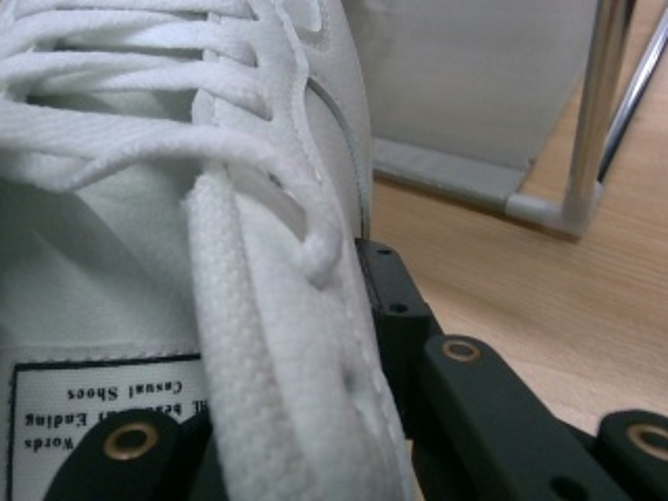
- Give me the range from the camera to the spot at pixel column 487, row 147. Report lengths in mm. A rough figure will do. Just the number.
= 257
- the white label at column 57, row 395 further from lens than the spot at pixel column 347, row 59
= no
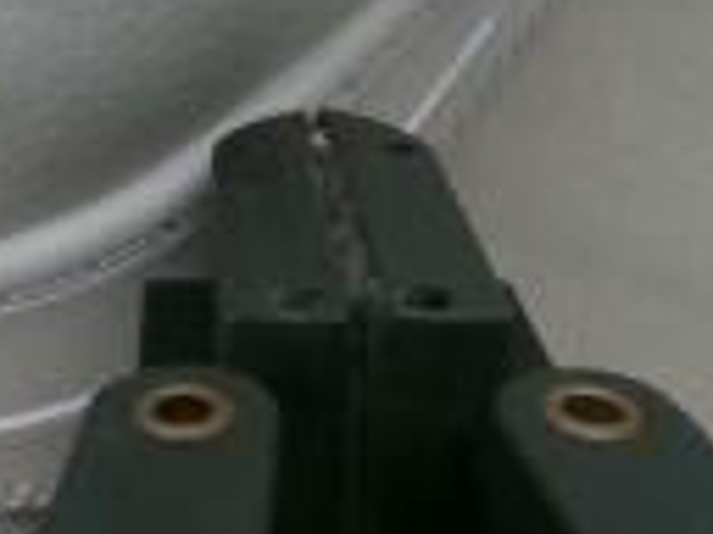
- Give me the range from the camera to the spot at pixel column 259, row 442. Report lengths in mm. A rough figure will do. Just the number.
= 69
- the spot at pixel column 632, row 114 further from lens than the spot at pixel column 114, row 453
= yes
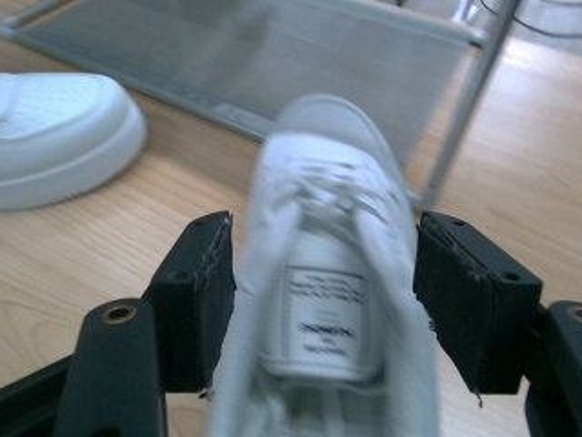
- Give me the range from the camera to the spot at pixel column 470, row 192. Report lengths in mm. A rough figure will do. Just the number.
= 305
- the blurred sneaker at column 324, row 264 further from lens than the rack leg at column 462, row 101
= no
